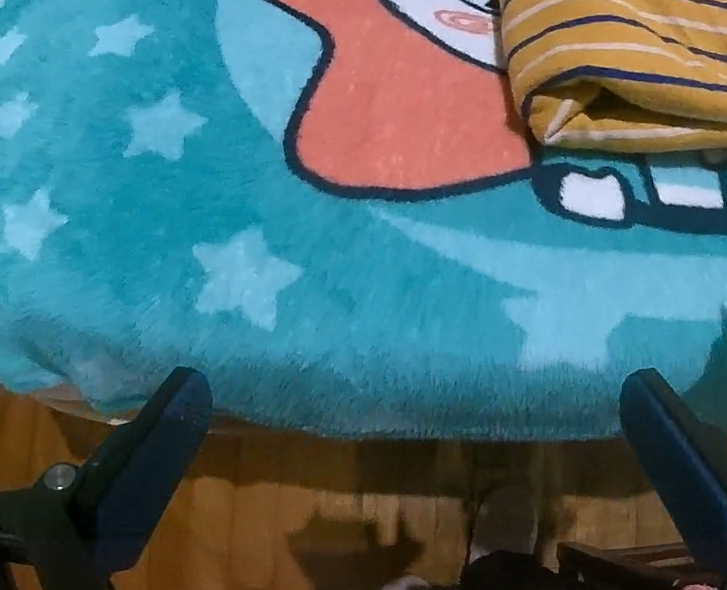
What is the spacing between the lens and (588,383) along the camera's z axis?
212 mm

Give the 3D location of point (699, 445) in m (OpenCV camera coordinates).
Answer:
(0.061, 0.031, 0.071)

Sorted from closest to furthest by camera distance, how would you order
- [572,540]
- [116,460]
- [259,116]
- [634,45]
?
[116,460]
[634,45]
[259,116]
[572,540]

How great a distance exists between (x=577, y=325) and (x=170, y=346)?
7.78 inches

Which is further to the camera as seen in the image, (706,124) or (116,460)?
(706,124)

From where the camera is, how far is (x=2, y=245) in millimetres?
247

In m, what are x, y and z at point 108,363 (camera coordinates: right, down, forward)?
(-0.144, 0.042, 0.245)

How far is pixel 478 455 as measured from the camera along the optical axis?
912mm

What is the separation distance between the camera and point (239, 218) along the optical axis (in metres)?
0.243

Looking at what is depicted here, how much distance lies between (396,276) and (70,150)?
23.1cm

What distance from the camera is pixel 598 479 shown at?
0.869 metres

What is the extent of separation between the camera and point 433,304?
221mm

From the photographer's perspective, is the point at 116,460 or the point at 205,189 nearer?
the point at 116,460

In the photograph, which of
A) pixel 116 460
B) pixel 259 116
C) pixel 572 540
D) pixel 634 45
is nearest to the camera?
pixel 116 460

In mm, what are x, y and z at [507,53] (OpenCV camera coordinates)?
(83, -142, 251)

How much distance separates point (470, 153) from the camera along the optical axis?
249 millimetres

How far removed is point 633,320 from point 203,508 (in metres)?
0.955

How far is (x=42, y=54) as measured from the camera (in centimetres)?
30.5

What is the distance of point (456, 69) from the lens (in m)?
0.271

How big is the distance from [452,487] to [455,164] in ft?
2.628

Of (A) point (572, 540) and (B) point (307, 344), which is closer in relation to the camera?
(B) point (307, 344)

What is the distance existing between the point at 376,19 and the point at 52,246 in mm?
257

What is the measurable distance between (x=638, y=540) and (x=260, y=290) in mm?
1003
